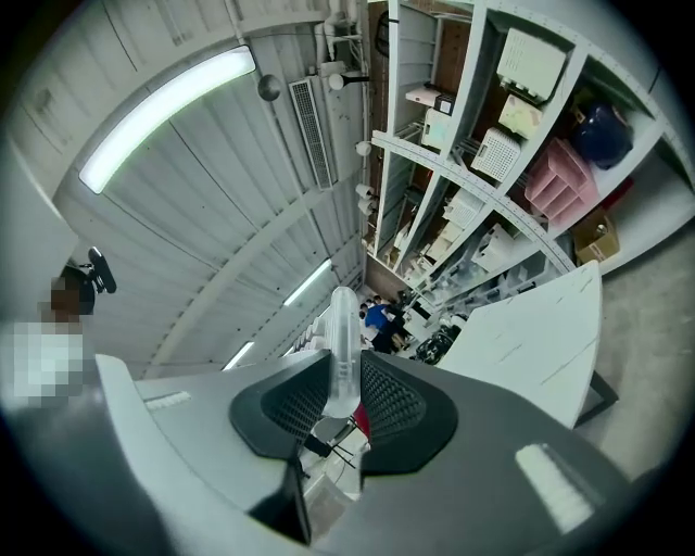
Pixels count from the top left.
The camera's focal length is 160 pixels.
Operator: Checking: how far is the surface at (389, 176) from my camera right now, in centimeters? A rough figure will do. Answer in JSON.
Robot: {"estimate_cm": 136}
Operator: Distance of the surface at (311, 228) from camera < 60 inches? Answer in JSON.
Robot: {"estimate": false}
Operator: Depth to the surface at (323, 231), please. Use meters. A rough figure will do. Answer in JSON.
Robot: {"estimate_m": 3.06}
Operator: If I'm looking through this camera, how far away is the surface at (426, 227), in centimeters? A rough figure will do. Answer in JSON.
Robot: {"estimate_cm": 222}
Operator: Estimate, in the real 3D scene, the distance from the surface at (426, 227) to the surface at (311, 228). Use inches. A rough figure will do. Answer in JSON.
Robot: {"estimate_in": 73}
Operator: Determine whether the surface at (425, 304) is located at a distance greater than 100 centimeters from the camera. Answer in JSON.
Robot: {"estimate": true}
